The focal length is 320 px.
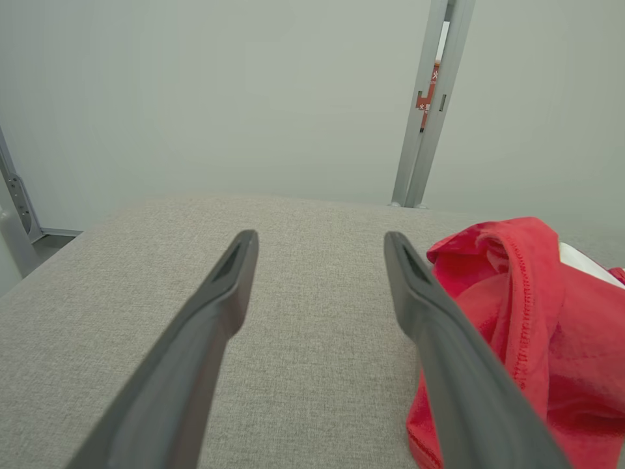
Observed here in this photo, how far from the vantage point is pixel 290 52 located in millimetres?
626

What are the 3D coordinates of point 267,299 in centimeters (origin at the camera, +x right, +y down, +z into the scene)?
(-3.9, 5.7, 27.8)

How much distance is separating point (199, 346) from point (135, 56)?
77.7 cm

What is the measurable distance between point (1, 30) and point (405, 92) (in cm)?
86.6

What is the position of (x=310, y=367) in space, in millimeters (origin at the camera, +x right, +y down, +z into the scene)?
(-2, 94, 228)

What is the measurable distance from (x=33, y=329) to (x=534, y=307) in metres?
0.351

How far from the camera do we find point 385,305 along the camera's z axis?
280mm

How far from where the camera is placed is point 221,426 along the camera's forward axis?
19.3 cm

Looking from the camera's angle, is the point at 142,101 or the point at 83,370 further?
the point at 142,101

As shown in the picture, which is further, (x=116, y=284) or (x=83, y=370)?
(x=116, y=284)

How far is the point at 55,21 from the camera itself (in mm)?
604

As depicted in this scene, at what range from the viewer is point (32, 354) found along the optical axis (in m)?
0.227

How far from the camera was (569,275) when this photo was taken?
193 millimetres

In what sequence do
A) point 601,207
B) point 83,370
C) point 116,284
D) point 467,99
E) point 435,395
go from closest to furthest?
point 435,395 < point 83,370 < point 116,284 < point 467,99 < point 601,207

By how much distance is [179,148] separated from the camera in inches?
29.04

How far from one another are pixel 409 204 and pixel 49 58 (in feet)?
2.882

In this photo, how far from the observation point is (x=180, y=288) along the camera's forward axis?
0.288 m

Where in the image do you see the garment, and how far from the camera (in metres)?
[597,352], 0.171 metres
